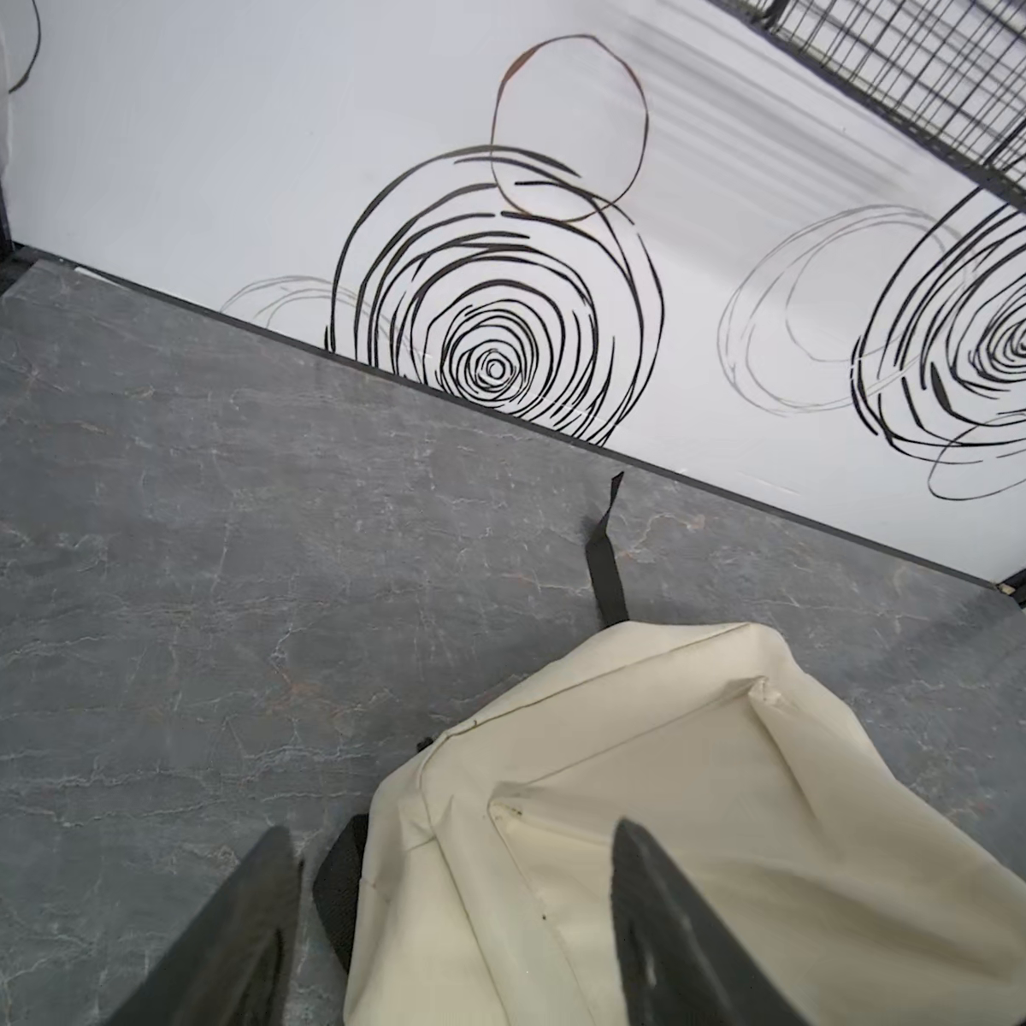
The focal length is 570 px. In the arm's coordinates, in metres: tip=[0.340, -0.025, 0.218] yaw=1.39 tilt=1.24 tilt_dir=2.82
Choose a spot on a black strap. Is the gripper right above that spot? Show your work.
Black strap: pixel (606, 570)
Spot straight below the gripper: (266, 990)
Error right in the image ≈ 0.215 m
Error up in the image ≈ 0.265 m
Image right, in the arm's axes = (cos(yaw), sin(yaw)) = (cos(1.39), sin(1.39)) = (0.180, 0.984)
Image up, in the arm's axes = (-sin(yaw), cos(yaw)) = (-0.984, 0.180)
Move = error right × image right + error up × image up = 0.215 × (0.180, 0.984) + 0.265 × (-0.984, 0.180) = (-0.222, 0.259) m
Goal = tip + move = (0.340, -0.025) + (-0.222, 0.259) = (0.118, 0.234) m
Distance to move = √((-0.222)² + 0.259²) = 0.341 m
Lined up (within 0.02 m)? 0.341 ≥ 0.02, so no
